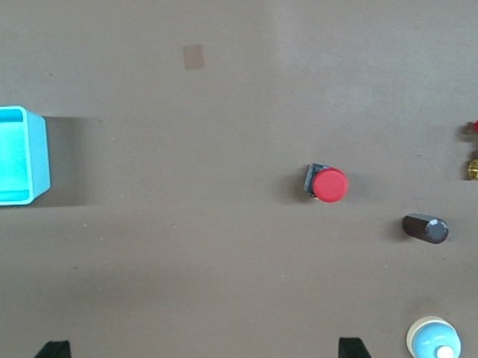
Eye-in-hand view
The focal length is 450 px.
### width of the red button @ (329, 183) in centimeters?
4.0 cm

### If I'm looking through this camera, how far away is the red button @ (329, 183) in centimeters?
49.7 cm

